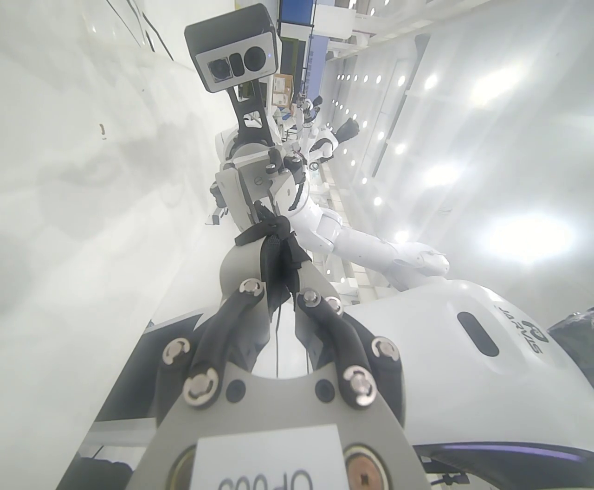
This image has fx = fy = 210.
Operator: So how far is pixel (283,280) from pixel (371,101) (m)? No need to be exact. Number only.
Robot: 7.4
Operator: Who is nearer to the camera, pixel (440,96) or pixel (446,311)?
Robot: pixel (446,311)
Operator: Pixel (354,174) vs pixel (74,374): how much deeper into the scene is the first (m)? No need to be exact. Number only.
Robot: 6.2
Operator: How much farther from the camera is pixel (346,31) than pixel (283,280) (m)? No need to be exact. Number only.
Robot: 4.9
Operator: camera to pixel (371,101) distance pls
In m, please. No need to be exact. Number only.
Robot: 5.8
